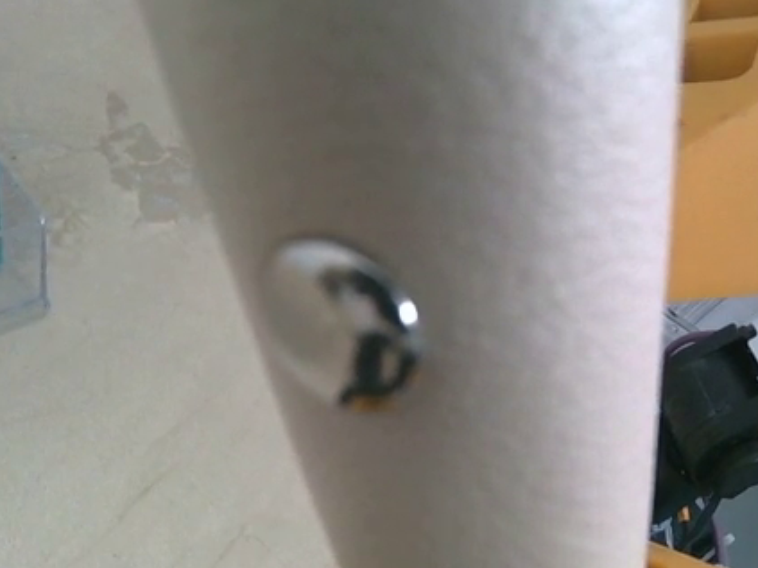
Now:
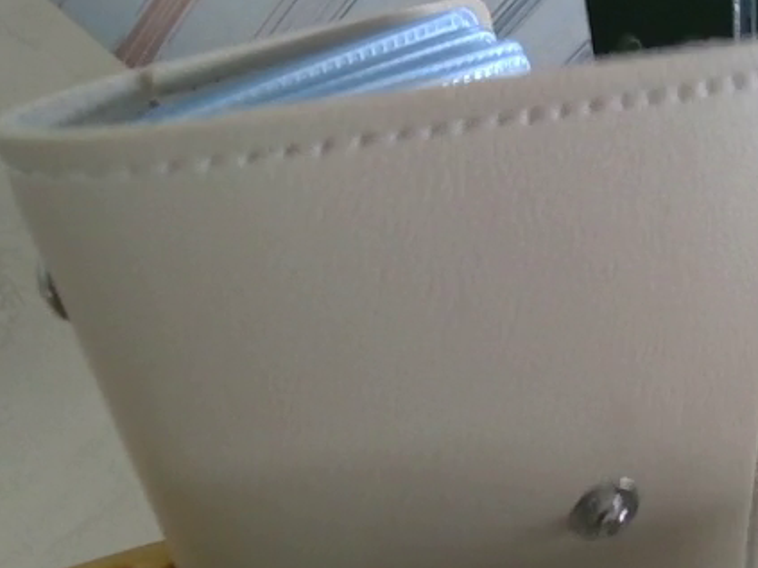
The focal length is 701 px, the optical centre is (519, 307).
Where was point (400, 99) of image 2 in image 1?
out of view
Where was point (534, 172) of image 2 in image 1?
out of view
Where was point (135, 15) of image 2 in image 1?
out of view
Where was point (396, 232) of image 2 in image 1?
out of view
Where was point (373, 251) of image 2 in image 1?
out of view
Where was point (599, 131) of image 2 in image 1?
out of view
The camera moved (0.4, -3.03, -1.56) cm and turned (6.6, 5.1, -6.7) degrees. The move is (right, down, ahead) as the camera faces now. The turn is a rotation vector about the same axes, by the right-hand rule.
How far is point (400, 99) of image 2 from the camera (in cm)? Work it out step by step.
In image 1: out of view, so can't triangulate
Depth by eye ~ 5.5 cm
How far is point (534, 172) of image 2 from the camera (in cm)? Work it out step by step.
In image 1: out of view, so can't triangulate
Depth by eye ~ 6.0 cm
